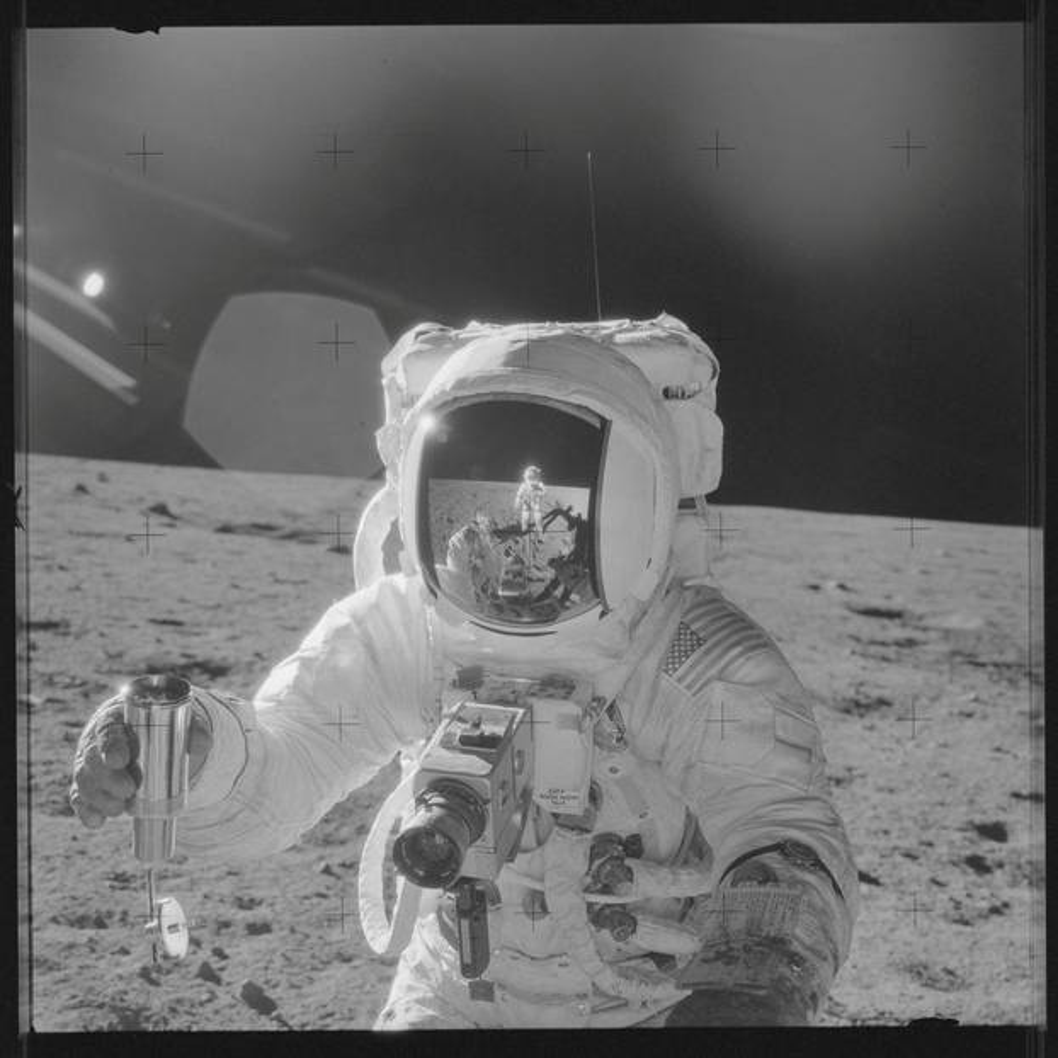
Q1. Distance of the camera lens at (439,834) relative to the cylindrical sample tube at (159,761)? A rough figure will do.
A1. 0.3 metres

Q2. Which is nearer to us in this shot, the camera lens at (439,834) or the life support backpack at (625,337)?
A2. the camera lens

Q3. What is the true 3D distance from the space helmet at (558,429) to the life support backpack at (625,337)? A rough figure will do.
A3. 0.2 metres

